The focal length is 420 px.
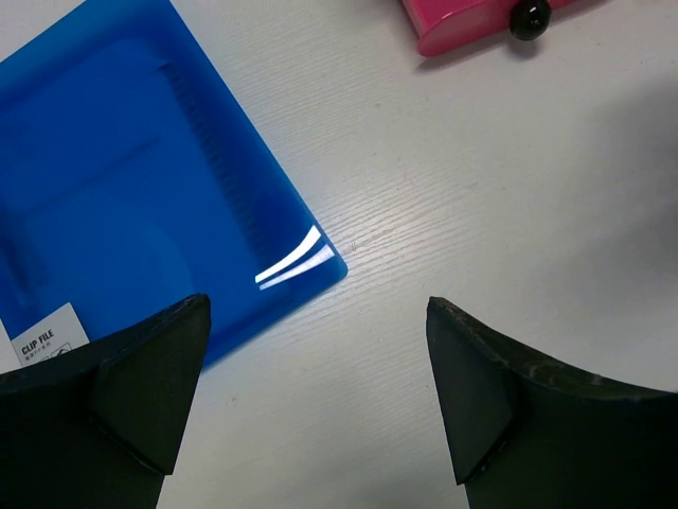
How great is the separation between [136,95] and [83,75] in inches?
2.15

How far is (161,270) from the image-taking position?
313 millimetres

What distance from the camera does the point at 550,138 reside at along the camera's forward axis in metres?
0.326

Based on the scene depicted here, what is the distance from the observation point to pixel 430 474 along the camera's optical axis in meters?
0.280

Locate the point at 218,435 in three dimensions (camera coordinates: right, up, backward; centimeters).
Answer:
(-8.0, -12.6, -29.6)

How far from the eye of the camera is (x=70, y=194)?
13.13 inches

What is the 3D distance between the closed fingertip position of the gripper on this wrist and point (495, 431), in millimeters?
78

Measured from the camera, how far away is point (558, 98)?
33.3cm

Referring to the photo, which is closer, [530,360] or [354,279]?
[530,360]

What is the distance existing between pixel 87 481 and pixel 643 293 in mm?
347

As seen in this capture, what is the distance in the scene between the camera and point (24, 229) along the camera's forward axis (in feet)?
1.089

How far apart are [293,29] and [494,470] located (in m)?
0.379

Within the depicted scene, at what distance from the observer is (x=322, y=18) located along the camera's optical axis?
36.6 cm

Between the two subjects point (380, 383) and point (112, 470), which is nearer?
point (112, 470)

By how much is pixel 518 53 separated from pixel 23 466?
402 millimetres

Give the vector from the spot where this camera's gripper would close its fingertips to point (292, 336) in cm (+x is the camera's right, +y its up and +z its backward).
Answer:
(-2.3, -4.1, -15.8)

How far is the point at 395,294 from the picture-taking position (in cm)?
30.8

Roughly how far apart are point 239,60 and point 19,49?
193 millimetres

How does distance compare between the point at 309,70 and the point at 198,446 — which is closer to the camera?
the point at 198,446

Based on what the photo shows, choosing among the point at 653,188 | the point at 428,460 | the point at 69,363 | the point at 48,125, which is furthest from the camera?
the point at 48,125

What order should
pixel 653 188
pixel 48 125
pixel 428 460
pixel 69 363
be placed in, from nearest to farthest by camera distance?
pixel 69 363
pixel 428 460
pixel 653 188
pixel 48 125

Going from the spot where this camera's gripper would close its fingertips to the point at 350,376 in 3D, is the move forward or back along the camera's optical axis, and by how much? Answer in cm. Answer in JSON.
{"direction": "forward", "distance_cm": 14.8}

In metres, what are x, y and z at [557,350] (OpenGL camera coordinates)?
(0.160, -0.065, -0.291)

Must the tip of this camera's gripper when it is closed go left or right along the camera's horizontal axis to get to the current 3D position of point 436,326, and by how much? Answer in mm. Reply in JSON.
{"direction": "right", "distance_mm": 39}

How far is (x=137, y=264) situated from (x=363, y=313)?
176 mm

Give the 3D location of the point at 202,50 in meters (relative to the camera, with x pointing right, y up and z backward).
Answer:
(-0.112, 0.182, -0.361)

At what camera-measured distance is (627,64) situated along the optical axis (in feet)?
1.098
